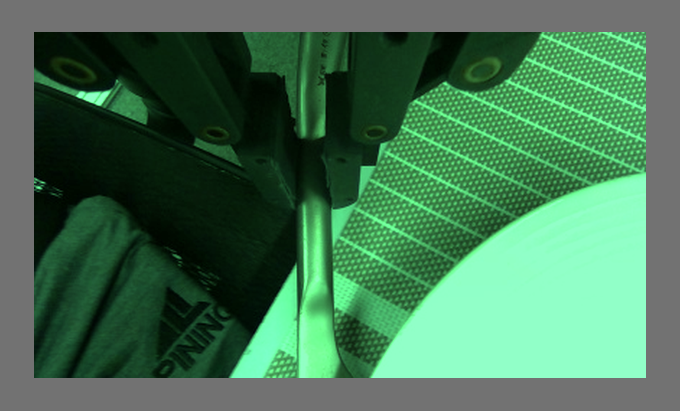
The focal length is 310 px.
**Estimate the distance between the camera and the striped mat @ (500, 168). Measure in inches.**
5in.

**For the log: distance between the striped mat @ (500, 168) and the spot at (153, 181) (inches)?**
10in.

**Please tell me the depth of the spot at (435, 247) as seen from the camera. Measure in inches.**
5in.

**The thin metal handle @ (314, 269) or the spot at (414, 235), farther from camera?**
The spot at (414, 235).

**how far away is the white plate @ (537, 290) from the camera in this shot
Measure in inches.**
3in.

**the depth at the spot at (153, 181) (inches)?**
10in.

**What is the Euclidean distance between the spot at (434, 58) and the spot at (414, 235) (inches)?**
3in.

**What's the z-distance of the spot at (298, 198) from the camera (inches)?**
4in.

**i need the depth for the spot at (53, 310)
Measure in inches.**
7in.

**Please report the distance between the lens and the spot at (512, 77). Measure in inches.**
5in.

